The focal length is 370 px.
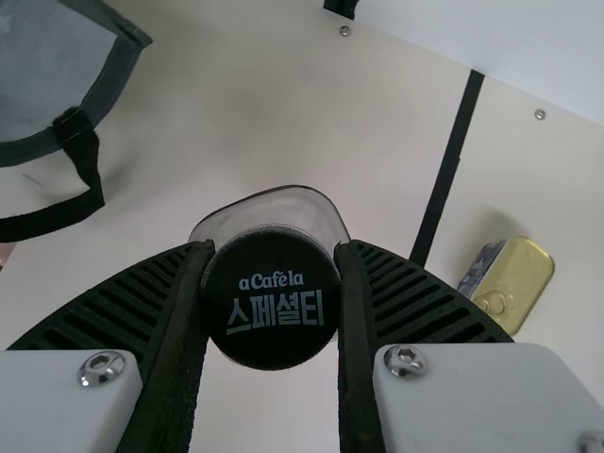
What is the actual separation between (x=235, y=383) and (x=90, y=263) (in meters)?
0.190

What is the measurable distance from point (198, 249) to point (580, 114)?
52.5 centimetres

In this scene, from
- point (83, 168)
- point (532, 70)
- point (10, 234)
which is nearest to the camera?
point (83, 168)

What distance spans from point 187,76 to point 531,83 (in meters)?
0.402

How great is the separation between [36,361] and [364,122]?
0.406m

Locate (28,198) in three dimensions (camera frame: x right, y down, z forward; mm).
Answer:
(-282, -28, 378)

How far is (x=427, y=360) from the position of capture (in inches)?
2.50

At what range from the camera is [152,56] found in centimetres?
41.5

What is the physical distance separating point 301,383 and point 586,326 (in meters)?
0.325

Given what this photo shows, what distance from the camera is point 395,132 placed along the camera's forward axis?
0.427 metres

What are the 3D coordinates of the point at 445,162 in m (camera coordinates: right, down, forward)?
(0.165, -0.073, 0.427)

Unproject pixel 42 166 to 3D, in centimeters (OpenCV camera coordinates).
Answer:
(-27.2, -6.2, 38.5)

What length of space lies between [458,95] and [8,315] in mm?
539

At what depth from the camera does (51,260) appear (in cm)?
37.0

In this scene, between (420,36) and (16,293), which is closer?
(16,293)

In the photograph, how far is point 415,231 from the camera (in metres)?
0.410

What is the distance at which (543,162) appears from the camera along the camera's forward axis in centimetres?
43.8

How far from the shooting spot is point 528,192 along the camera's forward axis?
0.430m

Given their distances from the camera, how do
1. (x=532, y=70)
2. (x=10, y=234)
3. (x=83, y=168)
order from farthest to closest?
(x=532, y=70)
(x=10, y=234)
(x=83, y=168)

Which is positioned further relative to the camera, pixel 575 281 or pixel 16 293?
pixel 575 281

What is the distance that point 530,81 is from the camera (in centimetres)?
43.3

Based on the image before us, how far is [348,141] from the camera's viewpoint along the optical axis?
420mm
